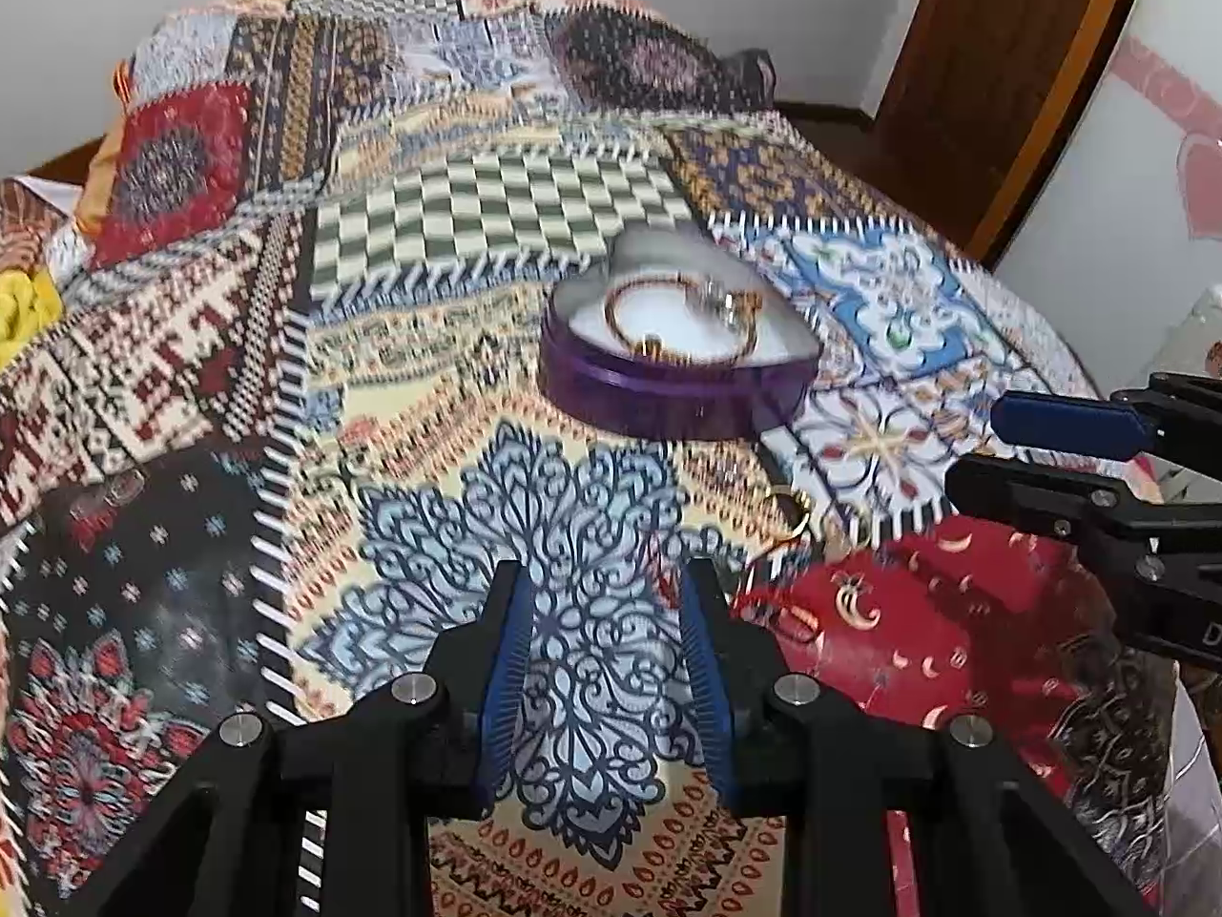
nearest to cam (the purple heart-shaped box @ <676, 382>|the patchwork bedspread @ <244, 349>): purple heart-shaped box
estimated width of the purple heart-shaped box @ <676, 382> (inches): 3.9
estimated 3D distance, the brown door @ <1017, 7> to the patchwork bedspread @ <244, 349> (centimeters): 214.6
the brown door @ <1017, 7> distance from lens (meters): 1.128
